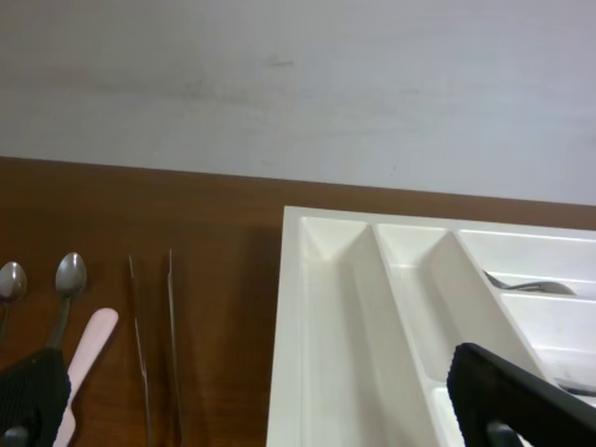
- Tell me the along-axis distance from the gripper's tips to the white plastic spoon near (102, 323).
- Approx. 0.192 m.
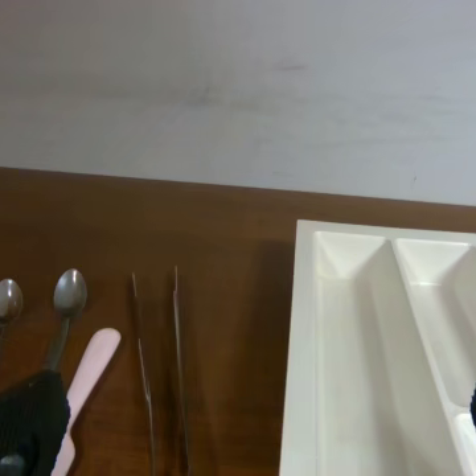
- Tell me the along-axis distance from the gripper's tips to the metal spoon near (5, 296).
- Approx. 0.232 m.
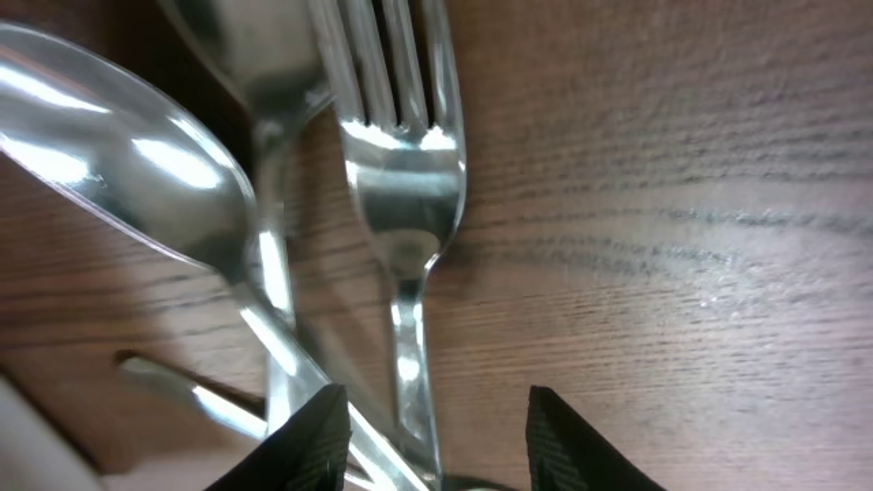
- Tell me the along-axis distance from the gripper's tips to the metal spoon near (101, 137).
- Approx. 0.018 m.
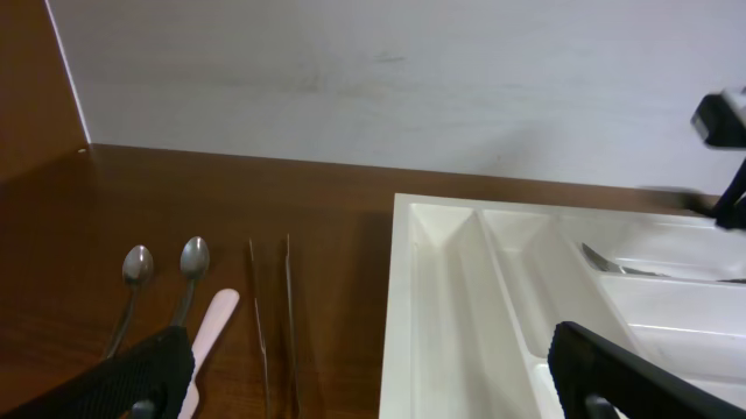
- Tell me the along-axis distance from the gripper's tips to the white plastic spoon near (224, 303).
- Approx. 0.192 m.
